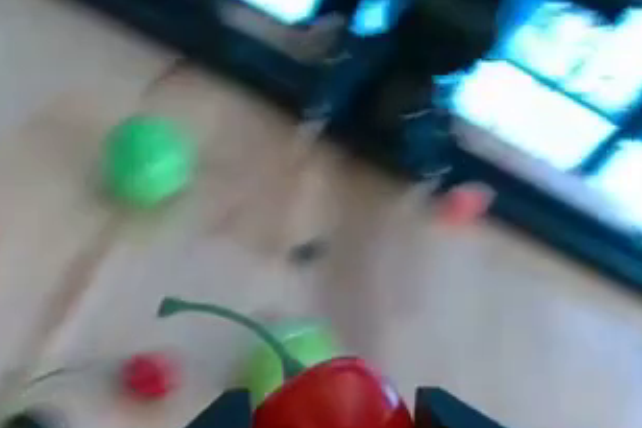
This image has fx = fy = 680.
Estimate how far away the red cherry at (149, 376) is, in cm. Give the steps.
Real size ≈ 2.5 cm
Edge pixels: (121, 376), (178, 376)
Size in the image = 178 - 121 = 57 px
Depth = focal length × real size / size in the image = 680 × 2.5 / 57 = 29.8 cm
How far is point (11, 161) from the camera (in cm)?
37.9
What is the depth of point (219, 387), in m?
0.34
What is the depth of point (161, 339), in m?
0.34
